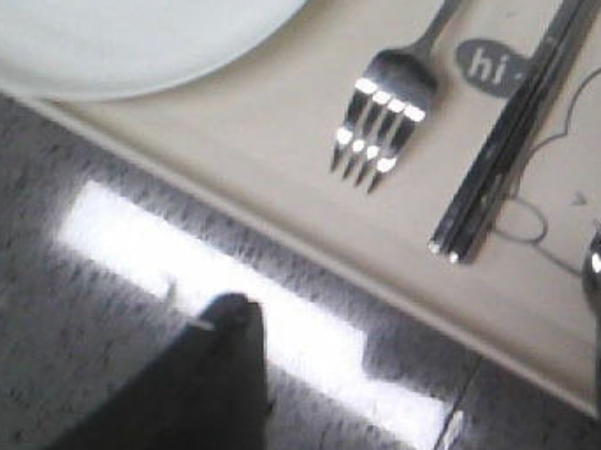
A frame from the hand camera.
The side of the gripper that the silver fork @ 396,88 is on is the left.
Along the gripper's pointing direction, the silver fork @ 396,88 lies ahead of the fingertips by 16.3 cm.
